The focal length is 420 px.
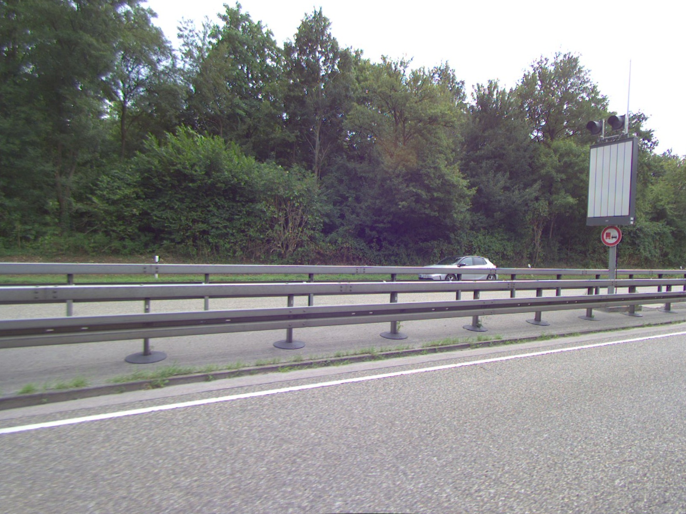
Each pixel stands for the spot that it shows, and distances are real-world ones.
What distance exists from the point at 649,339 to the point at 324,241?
1982cm

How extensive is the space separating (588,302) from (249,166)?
18.4 m

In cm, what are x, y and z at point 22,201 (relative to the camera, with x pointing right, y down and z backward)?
(-1448, -241, -2025)

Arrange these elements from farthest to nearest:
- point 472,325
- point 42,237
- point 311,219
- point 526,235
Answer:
point 526,235
point 311,219
point 42,237
point 472,325

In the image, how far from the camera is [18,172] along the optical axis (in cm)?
1974

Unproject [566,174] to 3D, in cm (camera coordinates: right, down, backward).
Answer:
(2119, -755, -3865)

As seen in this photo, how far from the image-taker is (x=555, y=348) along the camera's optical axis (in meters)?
6.94

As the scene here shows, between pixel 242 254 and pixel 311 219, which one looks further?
pixel 311 219

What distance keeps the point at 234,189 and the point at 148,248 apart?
522 centimetres

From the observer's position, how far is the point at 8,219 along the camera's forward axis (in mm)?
19866

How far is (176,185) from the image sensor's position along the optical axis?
2282 centimetres

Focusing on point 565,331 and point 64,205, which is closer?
point 565,331

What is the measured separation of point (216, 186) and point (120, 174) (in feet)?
16.5

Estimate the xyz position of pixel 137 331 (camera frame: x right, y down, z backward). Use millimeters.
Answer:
(-2545, 898, -5456)

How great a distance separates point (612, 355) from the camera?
638cm

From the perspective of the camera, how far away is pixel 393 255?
28101 millimetres

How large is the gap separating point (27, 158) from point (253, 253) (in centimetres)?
1072

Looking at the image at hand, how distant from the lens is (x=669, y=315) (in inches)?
431

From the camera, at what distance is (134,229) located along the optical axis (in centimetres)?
2203

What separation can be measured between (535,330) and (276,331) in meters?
5.10

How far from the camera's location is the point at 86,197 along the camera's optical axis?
75.5 feet

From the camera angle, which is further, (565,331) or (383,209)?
(383,209)

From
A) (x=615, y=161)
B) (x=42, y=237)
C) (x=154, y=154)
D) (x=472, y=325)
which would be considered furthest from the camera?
(x=154, y=154)
